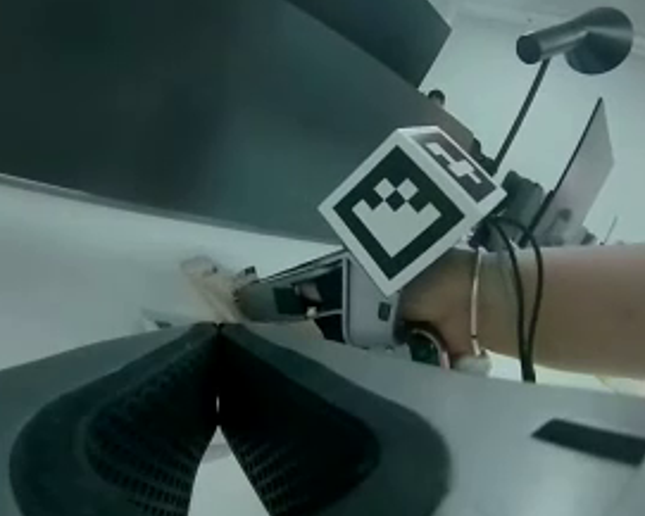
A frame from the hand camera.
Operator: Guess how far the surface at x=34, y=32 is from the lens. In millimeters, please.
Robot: Approx. 166 millimeters.
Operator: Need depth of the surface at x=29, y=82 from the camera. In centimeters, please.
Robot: Approx. 18.7 centimeters.
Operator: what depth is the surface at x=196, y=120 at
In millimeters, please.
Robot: Approx. 299 millimeters.
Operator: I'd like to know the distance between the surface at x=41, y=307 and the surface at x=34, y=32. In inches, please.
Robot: Approx. 7.9 inches.
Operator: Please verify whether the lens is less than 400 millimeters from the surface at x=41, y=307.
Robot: Yes.
